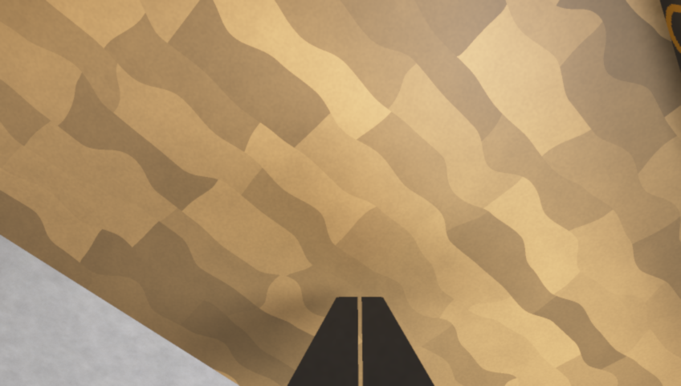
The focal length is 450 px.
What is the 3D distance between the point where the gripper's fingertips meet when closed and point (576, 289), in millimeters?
63

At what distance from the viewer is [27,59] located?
103 millimetres

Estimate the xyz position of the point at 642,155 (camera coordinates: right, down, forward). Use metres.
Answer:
(0.075, -0.009, 0.111)

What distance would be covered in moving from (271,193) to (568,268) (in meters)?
0.09

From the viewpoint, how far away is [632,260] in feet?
0.41

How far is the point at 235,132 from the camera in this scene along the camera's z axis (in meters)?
0.11

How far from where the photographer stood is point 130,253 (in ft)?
0.42

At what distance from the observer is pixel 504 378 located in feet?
0.48

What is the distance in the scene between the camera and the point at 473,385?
5.86 inches

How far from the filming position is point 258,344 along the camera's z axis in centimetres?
14.2

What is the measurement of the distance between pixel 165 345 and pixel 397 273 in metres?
1.48

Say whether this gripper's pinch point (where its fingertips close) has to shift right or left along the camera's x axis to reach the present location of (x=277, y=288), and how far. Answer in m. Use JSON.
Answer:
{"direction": "left", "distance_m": 0.024}

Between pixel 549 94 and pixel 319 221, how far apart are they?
6.4 cm

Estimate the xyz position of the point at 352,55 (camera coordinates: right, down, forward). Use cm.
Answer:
(0.3, -3.1, 10.1)

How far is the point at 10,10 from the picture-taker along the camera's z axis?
98mm

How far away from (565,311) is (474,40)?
8.6 cm

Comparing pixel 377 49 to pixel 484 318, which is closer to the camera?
pixel 377 49

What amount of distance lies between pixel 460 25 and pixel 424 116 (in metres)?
0.02

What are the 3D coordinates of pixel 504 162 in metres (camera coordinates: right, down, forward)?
(0.041, -0.008, 0.113)

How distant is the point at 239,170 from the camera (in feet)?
0.38

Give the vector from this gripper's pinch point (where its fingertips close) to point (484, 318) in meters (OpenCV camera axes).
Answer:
(0.038, 0.008, 0.014)
